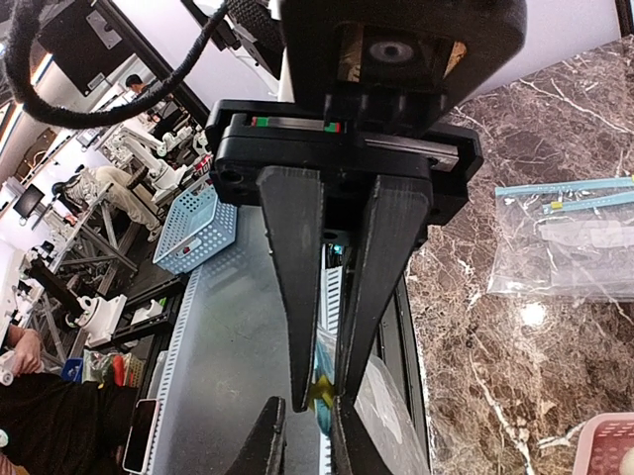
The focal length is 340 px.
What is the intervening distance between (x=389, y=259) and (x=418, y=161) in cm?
3.4

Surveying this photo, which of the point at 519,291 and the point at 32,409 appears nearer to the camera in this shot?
the point at 519,291

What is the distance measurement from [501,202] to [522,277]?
123mm

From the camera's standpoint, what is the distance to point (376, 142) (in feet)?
0.362

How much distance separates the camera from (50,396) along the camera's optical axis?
0.640m

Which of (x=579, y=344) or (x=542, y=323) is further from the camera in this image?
(x=542, y=323)

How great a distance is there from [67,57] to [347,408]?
949mm

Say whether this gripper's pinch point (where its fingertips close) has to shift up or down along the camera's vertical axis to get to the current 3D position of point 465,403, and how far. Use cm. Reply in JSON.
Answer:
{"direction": "down", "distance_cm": 11.6}

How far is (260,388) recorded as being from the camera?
0.454m

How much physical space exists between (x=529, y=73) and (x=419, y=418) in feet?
2.224

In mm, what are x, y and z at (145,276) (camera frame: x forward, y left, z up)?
(2978, 1550, -364)

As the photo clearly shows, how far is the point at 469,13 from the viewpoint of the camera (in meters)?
0.033

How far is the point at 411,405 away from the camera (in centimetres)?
32.5

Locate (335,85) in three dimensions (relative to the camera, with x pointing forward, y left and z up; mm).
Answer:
(63, -5, 30)

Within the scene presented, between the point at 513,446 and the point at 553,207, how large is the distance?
290 mm

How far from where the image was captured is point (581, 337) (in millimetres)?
255

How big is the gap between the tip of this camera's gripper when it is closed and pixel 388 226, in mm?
61

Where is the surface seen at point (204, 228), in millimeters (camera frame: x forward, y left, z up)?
(712, 223, 22)

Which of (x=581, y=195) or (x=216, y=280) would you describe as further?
(x=216, y=280)

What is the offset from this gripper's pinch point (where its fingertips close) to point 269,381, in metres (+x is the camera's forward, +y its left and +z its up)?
(0.359, 0.054, -0.151)

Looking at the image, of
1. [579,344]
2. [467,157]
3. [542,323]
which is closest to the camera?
[467,157]

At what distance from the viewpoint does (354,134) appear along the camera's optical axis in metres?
0.107

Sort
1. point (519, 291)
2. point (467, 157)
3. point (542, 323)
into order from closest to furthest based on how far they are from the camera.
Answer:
point (467, 157) → point (542, 323) → point (519, 291)

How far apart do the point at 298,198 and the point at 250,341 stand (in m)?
0.473

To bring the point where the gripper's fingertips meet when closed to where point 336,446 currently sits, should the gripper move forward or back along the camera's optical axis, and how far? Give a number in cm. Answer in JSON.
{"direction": "back", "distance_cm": 2.6}

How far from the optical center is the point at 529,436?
23.2 cm

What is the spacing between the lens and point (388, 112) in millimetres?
69
